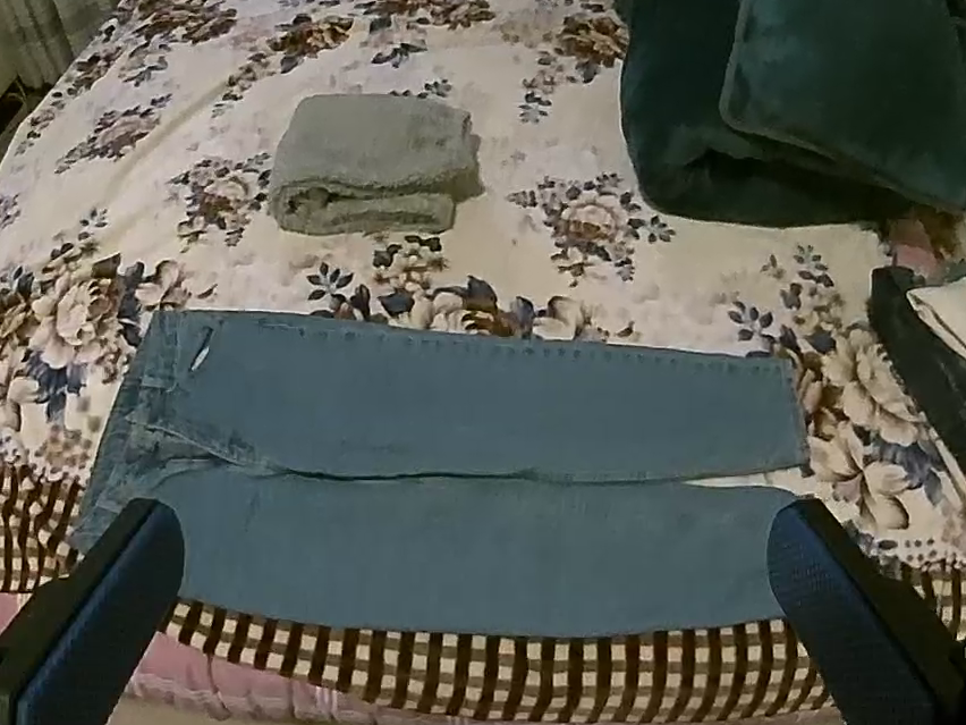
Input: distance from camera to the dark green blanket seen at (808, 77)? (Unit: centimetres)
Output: About 82.4 centimetres from the camera.
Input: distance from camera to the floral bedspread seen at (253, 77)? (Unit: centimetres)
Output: About 128.6 centimetres from the camera.
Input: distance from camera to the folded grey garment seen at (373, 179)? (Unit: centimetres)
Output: About 97.2 centimetres from the camera.
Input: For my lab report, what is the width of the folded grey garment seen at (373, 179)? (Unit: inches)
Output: Maybe 12.2 inches.
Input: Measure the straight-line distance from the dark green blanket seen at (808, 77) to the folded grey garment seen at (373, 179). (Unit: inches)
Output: 24.5 inches or so.
